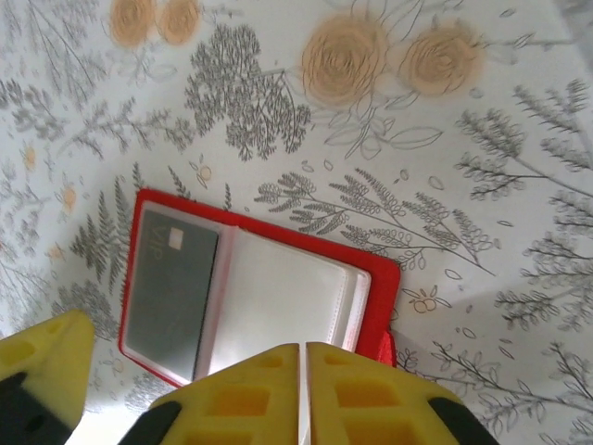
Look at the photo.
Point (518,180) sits 5 inches from the camera.
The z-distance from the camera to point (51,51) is 10 inches.
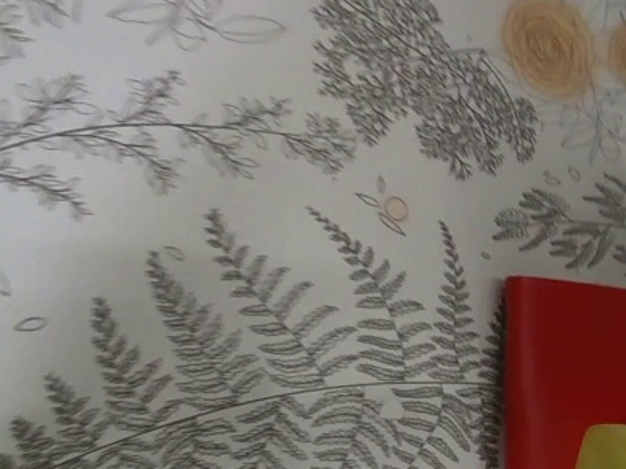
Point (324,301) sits 7 inches from the camera.
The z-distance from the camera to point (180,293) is 6 inches.
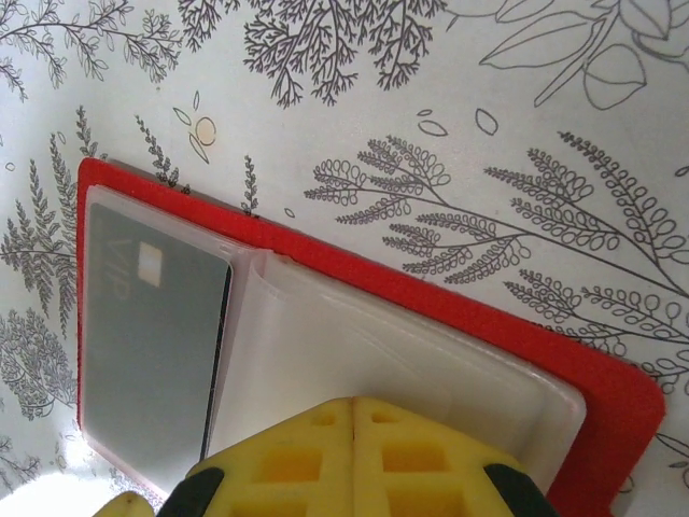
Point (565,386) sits 3 inches from the camera.
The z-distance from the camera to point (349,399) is 3 inches.
